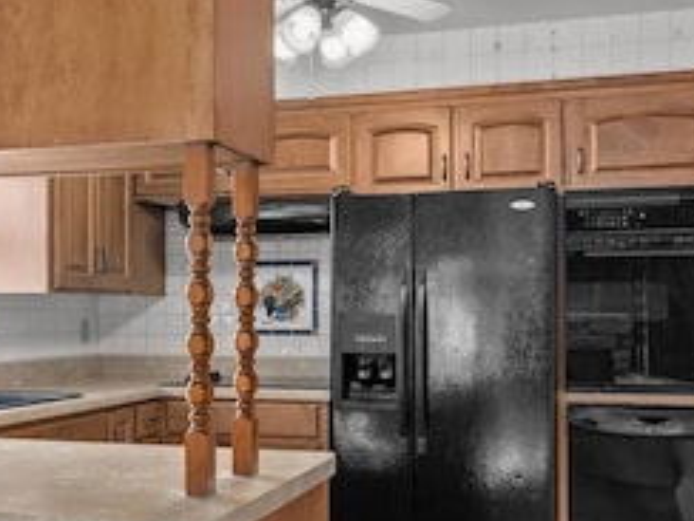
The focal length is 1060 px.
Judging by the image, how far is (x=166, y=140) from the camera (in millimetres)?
1892

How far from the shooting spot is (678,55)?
4.42 meters

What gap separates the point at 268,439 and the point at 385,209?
3.56 feet

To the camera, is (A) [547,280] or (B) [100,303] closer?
(A) [547,280]

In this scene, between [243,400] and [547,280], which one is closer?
[243,400]

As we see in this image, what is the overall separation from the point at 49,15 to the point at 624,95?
9.58 ft

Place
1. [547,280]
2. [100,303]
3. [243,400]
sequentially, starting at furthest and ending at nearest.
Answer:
[100,303], [547,280], [243,400]

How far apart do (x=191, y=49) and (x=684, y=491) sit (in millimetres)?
2961

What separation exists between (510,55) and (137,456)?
9.32 feet

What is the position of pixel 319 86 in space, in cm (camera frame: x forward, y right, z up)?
(473, -13, 76)

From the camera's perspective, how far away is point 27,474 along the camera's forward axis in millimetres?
2088

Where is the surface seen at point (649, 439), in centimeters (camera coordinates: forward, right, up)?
(409, 114, -68)

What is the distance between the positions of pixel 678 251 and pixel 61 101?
2.84 metres

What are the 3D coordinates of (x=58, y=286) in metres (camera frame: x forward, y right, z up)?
(4.33, -1.20, -0.11)

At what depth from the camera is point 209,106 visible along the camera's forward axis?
185 centimetres

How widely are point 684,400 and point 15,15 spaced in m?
3.00

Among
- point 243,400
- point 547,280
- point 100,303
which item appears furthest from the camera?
point 100,303

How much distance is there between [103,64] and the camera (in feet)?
6.26

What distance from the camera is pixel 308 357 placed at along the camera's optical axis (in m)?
5.08

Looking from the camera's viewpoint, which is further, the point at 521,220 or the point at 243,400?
the point at 521,220

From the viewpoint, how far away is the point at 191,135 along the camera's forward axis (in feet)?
6.12

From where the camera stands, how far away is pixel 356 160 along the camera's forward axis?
4.61 m

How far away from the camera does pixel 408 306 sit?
4.19 metres
